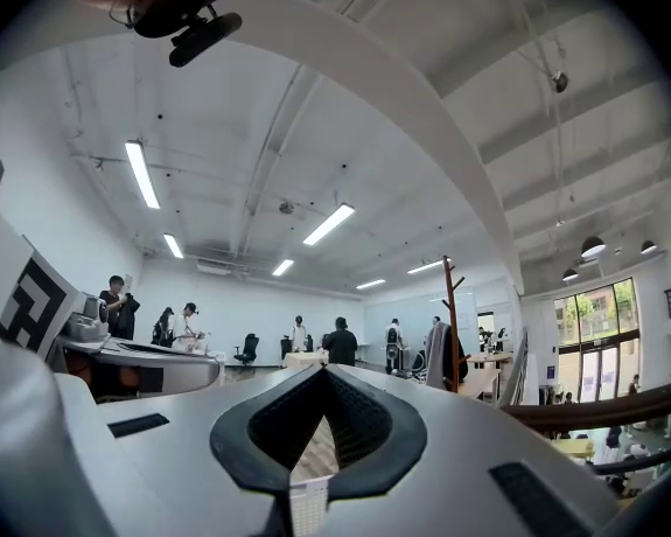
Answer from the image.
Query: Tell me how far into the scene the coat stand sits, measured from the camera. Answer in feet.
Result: 2.6
